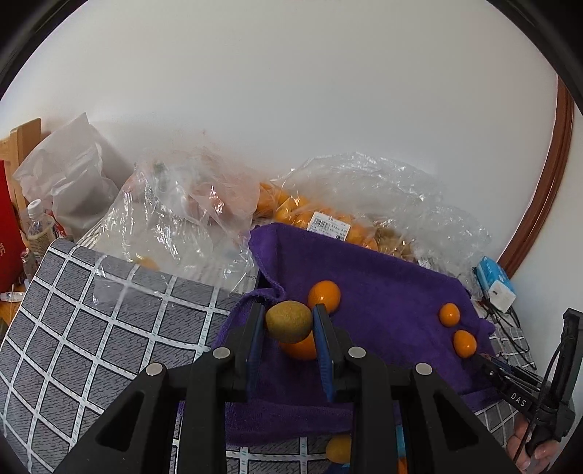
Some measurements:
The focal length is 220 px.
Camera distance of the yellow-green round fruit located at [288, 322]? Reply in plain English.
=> 0.107 m.
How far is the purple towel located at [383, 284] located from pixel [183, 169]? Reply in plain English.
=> Roughly 0.295 m in a straight line.
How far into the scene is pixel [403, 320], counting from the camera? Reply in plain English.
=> I'd say 0.241 m.
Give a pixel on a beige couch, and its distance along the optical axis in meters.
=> I can't tell, because I don't see any beige couch.
